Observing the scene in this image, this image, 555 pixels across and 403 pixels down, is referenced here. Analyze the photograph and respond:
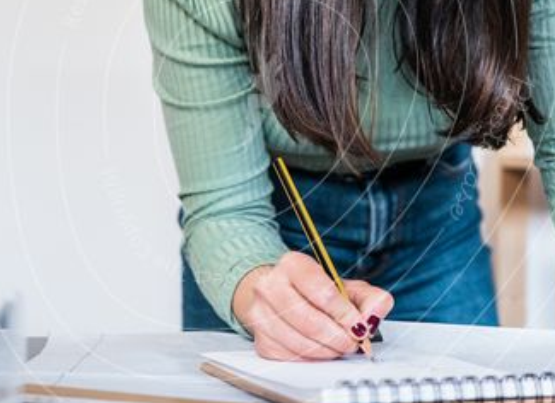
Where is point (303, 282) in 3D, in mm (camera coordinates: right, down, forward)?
(15, 49, 810)

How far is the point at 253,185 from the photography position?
97cm

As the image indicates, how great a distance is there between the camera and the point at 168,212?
5.42 ft

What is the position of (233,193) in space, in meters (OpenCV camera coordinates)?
(-0.03, -0.01, 0.97)

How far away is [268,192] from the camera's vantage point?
3.22ft

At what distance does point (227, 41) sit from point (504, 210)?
848 mm

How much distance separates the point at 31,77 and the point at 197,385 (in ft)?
2.79

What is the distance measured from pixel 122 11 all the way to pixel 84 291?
341 mm

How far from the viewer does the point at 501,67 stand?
3.29ft

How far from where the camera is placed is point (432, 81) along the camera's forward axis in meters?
1.04

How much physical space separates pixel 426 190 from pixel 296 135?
0.60ft

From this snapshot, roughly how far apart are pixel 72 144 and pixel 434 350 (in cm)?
76

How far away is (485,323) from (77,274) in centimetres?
46

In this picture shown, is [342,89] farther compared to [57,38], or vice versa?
[57,38]

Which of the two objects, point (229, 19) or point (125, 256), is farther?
point (125, 256)

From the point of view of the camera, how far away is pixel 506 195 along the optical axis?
1728 mm

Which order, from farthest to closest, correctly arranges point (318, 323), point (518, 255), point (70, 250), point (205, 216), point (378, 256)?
point (518, 255), point (70, 250), point (378, 256), point (205, 216), point (318, 323)

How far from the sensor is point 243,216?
0.96 meters

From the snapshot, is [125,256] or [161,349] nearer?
[161,349]

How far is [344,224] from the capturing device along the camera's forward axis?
1.14 meters

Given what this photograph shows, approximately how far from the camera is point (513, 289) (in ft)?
5.98

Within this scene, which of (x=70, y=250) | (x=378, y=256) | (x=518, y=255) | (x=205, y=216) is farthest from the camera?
(x=518, y=255)

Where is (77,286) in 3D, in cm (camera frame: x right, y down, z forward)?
(-22, 9, 147)
